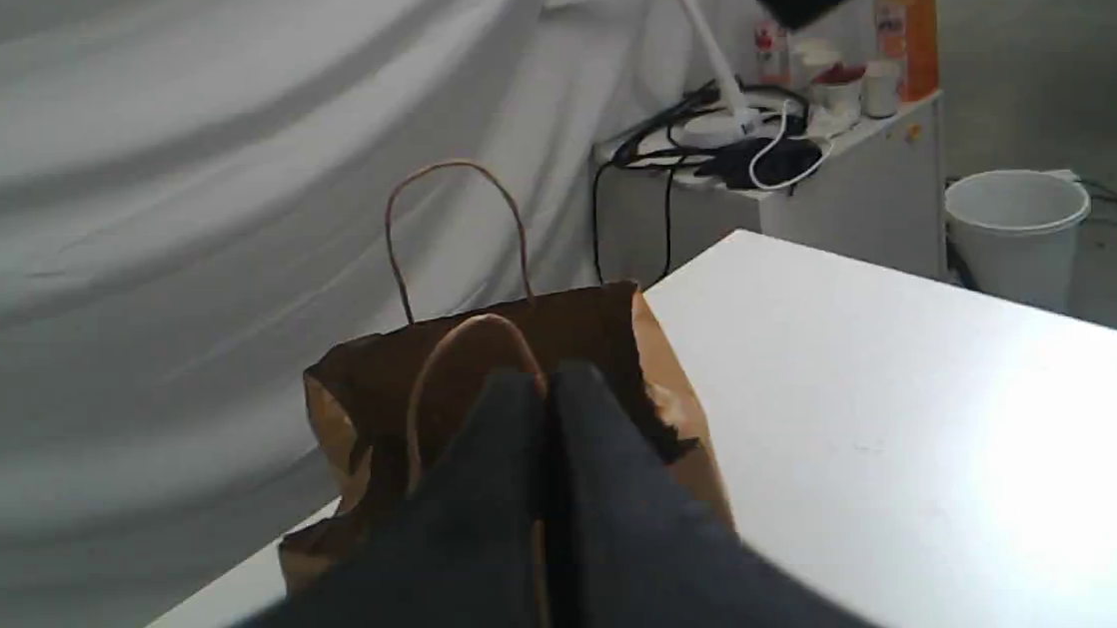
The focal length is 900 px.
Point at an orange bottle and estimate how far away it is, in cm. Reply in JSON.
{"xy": [906, 34], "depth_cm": 170.7}
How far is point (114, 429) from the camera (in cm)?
118.6
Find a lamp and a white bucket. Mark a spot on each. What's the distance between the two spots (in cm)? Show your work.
Lamp: pixel (710, 58), depth ~ 167.4 cm
White bucket: pixel (1016, 229), depth ~ 193.0 cm
Gap in the image plane ~ 77.1 cm
Depth gap = 193.0 - 167.4 = 25.6 cm
Straight-line distance = sqrt(gap in the image plane**2 + depth gap**2) = sqrt(77.1**2 + 25.6**2) = 81.2 cm
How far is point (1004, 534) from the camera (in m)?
0.634
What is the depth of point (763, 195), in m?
1.605
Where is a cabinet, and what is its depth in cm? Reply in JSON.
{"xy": [855, 189], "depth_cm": 174.7}
